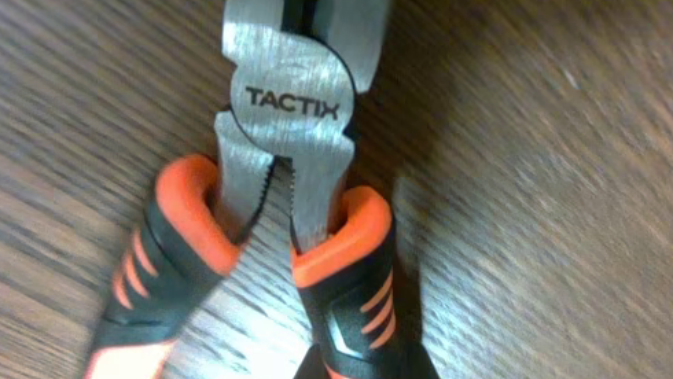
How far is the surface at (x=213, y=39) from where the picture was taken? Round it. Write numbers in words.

Three inches.

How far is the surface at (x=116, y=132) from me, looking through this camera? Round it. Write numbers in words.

Three inches.

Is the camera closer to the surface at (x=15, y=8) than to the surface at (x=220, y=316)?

Yes.

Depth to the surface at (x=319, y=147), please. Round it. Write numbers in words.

Three inches.

